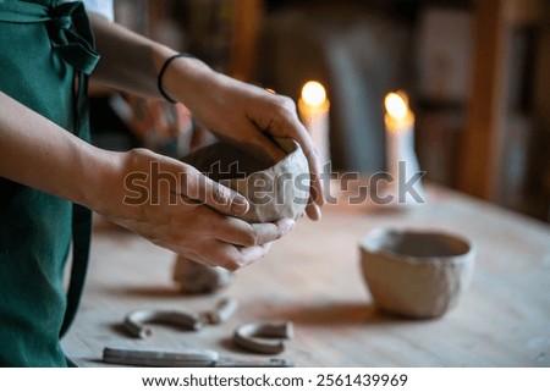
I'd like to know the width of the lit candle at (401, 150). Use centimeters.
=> 4.4 centimeters
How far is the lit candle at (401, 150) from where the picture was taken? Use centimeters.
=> 191.8 centimeters
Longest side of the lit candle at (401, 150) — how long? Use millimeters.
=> 181 millimeters
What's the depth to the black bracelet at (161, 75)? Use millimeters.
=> 1292 millimeters
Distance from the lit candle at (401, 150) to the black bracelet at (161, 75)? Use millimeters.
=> 711 millimeters
